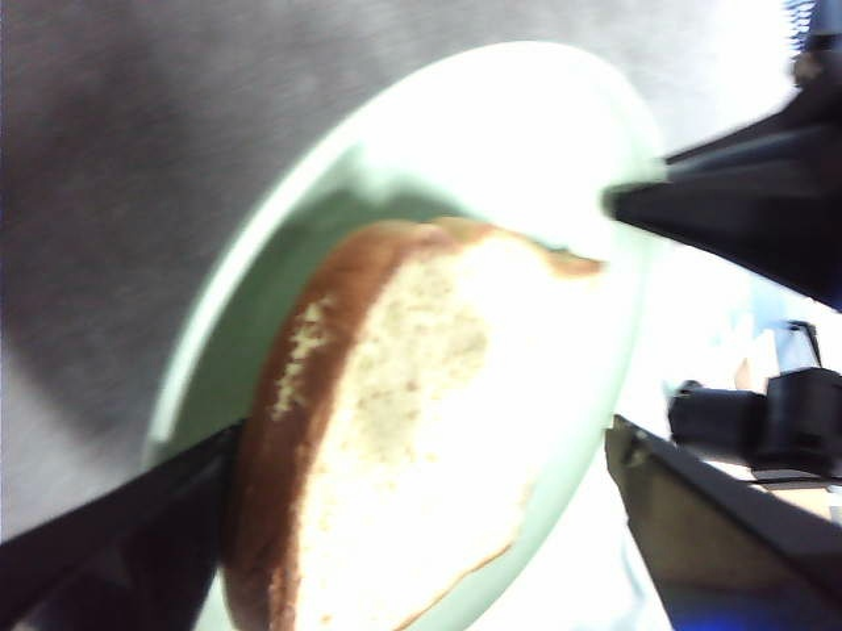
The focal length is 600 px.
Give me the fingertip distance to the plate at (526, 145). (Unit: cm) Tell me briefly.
Measured at the fingertips, my distance to the plate at (526, 145) is 9.4 cm.
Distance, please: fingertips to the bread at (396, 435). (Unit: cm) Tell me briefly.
The distance separating the bread at (396, 435) from the fingertips is 1.8 cm.
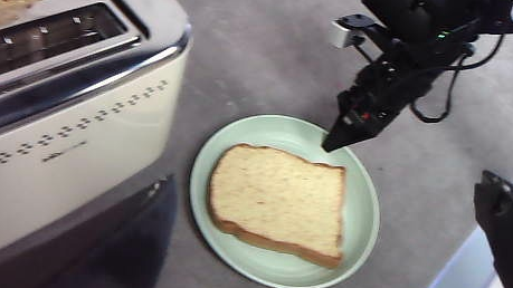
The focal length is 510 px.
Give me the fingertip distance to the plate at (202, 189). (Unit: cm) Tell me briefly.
Measured at the fingertips, my distance to the plate at (202, 189) is 40.5 cm.
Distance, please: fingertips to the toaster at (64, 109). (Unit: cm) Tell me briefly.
The distance separating the toaster at (64, 109) from the fingertips is 26.8 cm.
